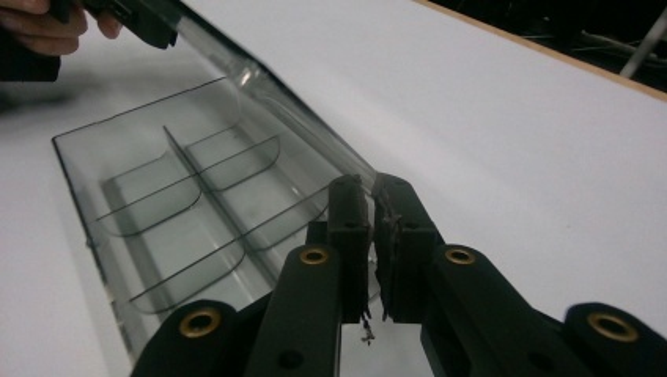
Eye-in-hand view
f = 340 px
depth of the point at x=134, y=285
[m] 0.190 m
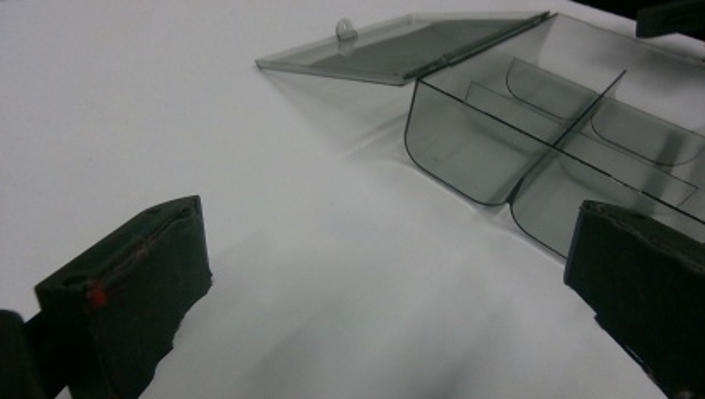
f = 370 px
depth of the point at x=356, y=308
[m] 0.132 m
